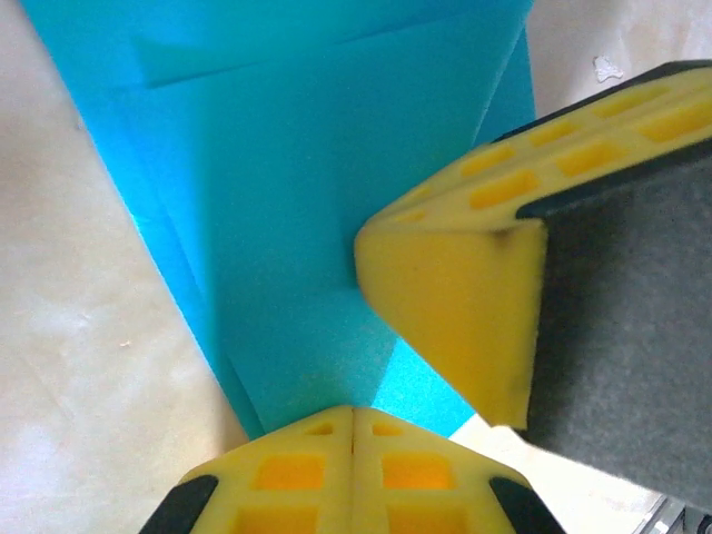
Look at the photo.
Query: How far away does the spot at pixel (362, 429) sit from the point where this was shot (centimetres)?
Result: 8.0
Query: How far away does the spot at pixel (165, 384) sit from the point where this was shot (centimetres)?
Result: 7.1
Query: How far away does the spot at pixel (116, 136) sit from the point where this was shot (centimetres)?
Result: 6.0
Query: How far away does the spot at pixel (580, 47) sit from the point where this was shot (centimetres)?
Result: 11.7
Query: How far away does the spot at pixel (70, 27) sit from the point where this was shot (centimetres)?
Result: 5.5
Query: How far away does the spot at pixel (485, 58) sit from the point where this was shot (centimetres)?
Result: 9.7
